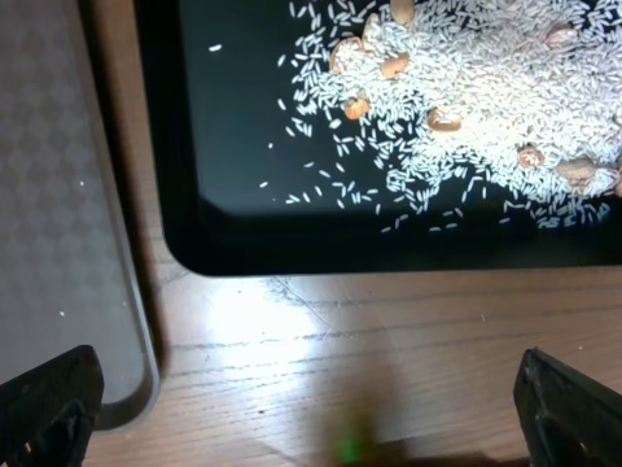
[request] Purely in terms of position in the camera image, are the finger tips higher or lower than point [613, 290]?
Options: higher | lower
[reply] lower
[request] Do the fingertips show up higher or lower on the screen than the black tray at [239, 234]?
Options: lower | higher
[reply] lower
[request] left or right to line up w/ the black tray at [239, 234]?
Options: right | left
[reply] left
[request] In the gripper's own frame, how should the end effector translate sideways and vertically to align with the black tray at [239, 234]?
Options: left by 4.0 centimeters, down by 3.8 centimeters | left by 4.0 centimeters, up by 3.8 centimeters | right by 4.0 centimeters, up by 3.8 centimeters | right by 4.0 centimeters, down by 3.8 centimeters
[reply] left by 4.0 centimeters, down by 3.8 centimeters
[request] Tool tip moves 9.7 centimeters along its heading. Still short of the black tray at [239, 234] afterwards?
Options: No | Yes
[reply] Yes
